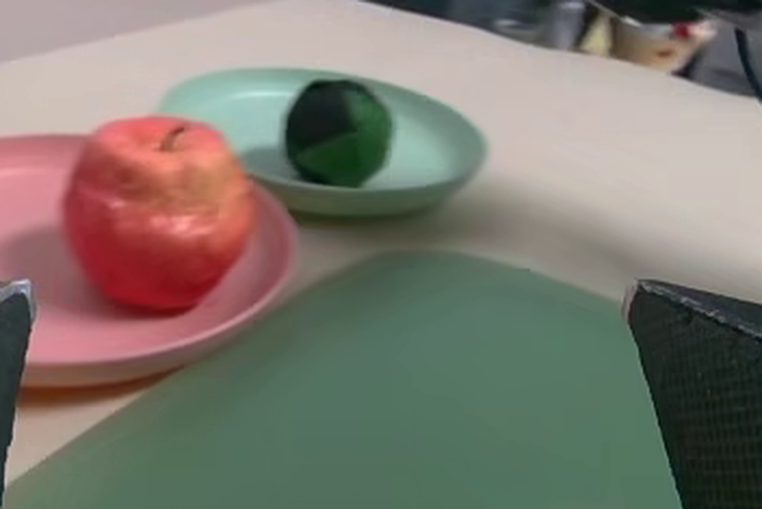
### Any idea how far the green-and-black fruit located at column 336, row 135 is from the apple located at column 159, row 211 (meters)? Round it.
About 0.15 meters

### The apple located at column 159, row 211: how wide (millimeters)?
About 74 millimeters

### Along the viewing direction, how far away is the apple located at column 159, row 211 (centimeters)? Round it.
About 32 centimeters

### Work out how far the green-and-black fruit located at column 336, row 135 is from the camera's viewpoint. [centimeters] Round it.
About 44 centimeters

